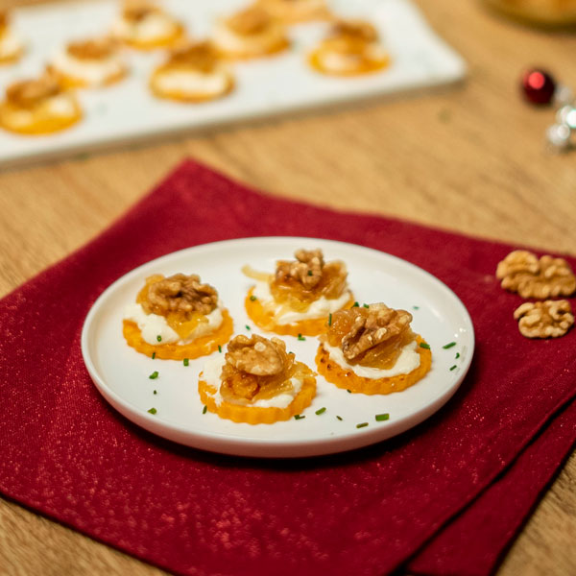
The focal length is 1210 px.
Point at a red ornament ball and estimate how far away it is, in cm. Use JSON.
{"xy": [538, 86], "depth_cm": 75.3}
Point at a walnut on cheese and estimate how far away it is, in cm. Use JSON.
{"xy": [180, 296], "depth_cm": 52.1}
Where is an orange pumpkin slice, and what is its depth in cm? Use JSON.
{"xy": [372, 383], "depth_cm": 49.0}
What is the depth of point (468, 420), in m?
0.50
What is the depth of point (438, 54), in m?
0.82
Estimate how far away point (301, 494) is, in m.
0.47
